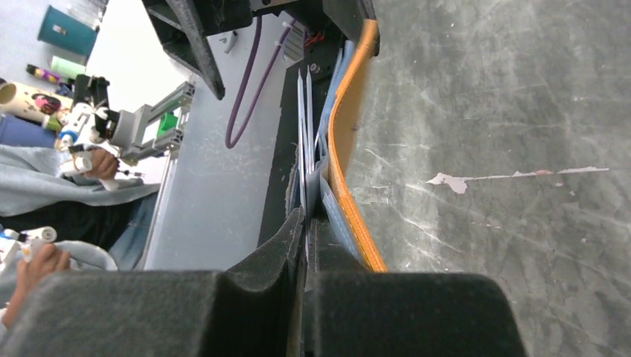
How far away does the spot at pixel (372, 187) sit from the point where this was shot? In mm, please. About 313 mm.
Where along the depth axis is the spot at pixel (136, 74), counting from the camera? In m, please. 2.367 m from the camera.
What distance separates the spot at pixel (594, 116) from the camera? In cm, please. Roughly 20.1 cm.
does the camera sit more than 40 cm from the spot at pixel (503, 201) nope
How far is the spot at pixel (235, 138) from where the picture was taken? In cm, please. Around 54.5 cm.
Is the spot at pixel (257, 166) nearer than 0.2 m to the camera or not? nope
